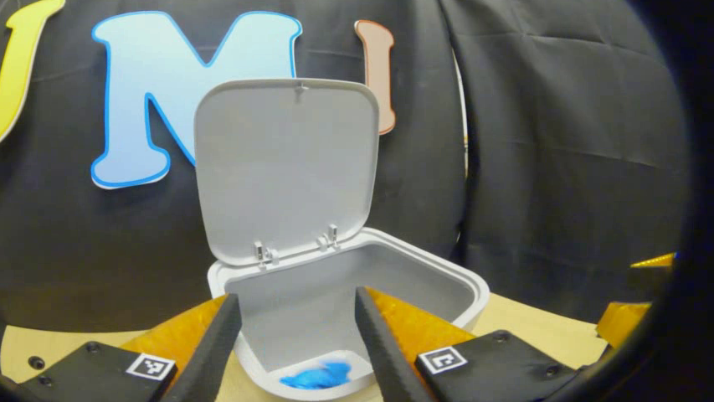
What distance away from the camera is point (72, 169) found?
21.2 centimetres

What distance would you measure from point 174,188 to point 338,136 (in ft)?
0.92

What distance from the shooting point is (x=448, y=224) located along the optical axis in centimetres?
87.0

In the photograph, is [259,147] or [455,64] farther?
[455,64]

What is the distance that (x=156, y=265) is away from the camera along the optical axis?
1.153 feet

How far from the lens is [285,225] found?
0.956 feet

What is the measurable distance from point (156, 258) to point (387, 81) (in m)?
0.73

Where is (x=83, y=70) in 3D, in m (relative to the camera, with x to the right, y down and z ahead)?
(-0.375, -0.209, 0.180)

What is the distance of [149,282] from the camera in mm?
346

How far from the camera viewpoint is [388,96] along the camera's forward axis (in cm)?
69.3

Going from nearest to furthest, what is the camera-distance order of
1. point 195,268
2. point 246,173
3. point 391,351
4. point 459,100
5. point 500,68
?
point 391,351 < point 246,173 < point 195,268 < point 500,68 < point 459,100

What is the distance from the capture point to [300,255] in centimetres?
31.1

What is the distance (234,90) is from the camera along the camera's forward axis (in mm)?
201

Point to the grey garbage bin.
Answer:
(443, 278)

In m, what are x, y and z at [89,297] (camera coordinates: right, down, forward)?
(-0.448, 0.223, 0.265)

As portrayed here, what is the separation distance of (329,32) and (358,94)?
384mm

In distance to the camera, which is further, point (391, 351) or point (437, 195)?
point (437, 195)

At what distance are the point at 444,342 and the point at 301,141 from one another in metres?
0.24
